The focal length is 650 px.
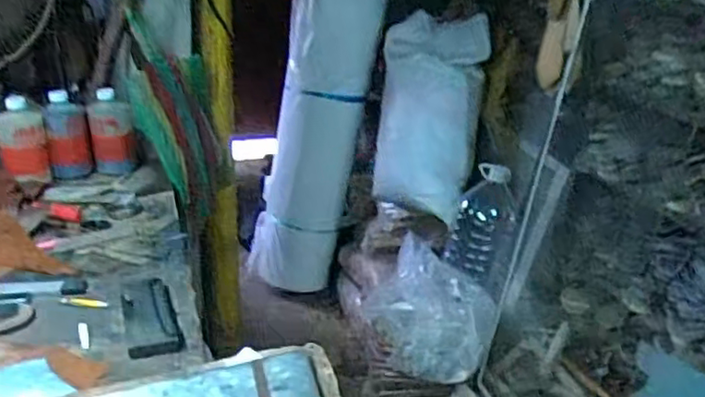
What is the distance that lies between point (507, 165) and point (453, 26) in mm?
540

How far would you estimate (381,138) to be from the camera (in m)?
2.176

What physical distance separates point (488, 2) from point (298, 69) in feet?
2.092

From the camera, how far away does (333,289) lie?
236.7 cm

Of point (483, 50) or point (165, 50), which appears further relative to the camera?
point (483, 50)

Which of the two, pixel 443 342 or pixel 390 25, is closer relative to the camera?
pixel 443 342

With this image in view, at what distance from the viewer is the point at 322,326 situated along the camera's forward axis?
2.238 m

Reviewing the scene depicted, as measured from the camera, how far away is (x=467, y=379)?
1772mm

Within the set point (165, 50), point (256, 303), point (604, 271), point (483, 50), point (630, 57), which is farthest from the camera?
point (256, 303)

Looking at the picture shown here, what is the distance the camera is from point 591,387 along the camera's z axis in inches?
69.82

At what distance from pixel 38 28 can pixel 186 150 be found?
429 millimetres

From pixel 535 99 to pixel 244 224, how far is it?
1142 mm

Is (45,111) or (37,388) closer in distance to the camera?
(37,388)

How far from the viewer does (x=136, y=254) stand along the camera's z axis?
3.068 ft

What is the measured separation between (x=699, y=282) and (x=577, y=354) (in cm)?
46.5

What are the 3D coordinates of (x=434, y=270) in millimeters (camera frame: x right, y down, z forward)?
(240, 210, 1924)

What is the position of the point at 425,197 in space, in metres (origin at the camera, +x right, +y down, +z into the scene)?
(0.228, -0.004, 2.036)

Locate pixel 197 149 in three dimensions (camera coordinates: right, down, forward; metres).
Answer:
(-0.306, -0.098, 1.299)

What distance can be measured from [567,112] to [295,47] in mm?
907

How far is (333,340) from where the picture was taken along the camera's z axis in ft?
7.352

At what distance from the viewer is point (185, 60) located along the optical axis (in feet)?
4.313

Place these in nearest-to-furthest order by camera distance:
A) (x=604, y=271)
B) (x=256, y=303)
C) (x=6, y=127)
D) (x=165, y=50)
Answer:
(x=6, y=127) → (x=165, y=50) → (x=604, y=271) → (x=256, y=303)

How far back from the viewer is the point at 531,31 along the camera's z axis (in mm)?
2048
